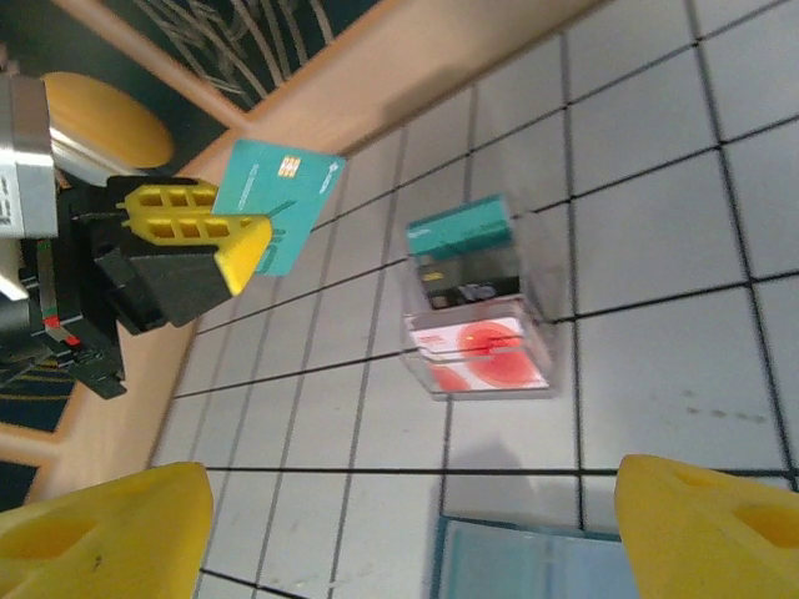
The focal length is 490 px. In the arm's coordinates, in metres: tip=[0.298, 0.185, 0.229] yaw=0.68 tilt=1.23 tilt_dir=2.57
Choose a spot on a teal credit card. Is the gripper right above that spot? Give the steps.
Teal credit card: at (284, 184)
Going straight down, the gripper lands at: (727, 592)
Gap right in the image ~ -0.079 m
Gap up in the image ~ 0.157 m
Image right, in the arm's axes = (cos(yaw), sin(yaw)) = (cos(0.68), sin(0.68)) = (0.778, 0.629)
Image up, in the arm's axes = (-sin(yaw), cos(yaw)) = (-0.629, 0.778)
Move = gap right * image right + gap up * image up = -0.079 * (0.778, 0.629) + 0.157 * (-0.629, 0.778) = (-0.160, 0.072) m
New position = tip + move = (0.298, 0.185) + (-0.160, 0.072) = (0.138, 0.257) m
Distance to move = sqrt((-0.160)**2 + 0.072**2) = 0.175 m
Lined up (within 0.02 m)? 0.175 >= 0.02, so no
